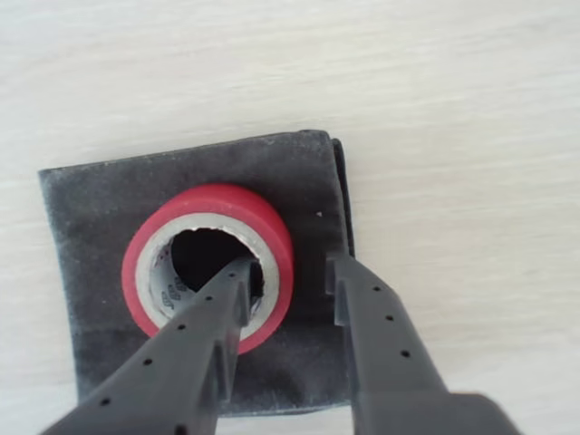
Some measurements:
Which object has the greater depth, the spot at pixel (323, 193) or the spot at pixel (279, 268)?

My answer is the spot at pixel (323, 193).

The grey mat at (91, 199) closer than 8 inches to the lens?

yes

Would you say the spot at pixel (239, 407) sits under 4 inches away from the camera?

no

